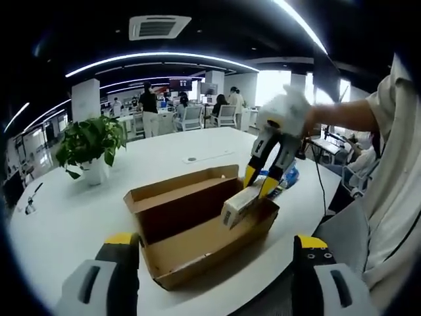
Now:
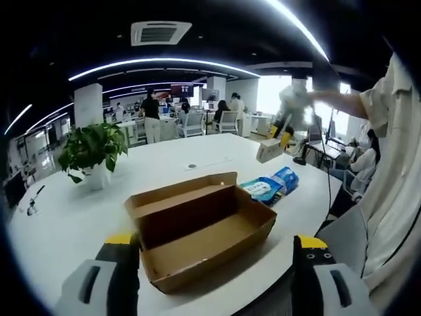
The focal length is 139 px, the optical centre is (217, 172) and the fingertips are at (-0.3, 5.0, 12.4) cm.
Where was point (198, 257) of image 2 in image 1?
[201, 251]
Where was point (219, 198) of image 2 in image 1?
[220, 191]
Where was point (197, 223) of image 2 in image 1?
[198, 217]
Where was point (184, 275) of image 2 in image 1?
[187, 271]
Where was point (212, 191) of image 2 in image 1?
[213, 184]
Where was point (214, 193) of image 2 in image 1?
[215, 186]
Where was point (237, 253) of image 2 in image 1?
[239, 247]
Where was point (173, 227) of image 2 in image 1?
[174, 221]
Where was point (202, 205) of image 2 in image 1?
[203, 198]
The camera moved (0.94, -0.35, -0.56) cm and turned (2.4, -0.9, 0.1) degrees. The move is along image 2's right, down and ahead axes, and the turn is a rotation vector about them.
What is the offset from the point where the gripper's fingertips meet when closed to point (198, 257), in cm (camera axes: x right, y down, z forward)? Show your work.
Same point in image 1: (201, 251)
Lens distortion: too large to triangulate
Depth by eye ≈ 27.5 cm
Right of the camera ≈ -4.2 cm
Down from the camera ≈ 19.6 cm
Offset = (right, down, depth) - fingertips = (-4.2, 19.6, 27.5) - (-0.3, 5.0, 12.4) = (-3.9, 14.6, 15.1) cm
Is that point where the fingertips would close? no
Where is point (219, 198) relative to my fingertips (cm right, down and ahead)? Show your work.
Same point in image 1: (220, 191)
Lens distortion: small
Without the rotation = (220, 191) rotated by (-2.4, 0.9, -0.1) degrees = (222, 197)
Parallax in x = 222 - 219 = 3 px, too small to triangulate
Depth by eye ≈ 37.8 cm
Right of the camera ≈ 0.6 cm
Down from the camera ≈ 7.3 cm
Offset = (right, down, depth) - fingertips = (0.6, 7.3, 37.8) - (-0.3, 5.0, 12.4) = (0.9, 2.3, 25.4) cm
Is that point where the fingertips would close? no
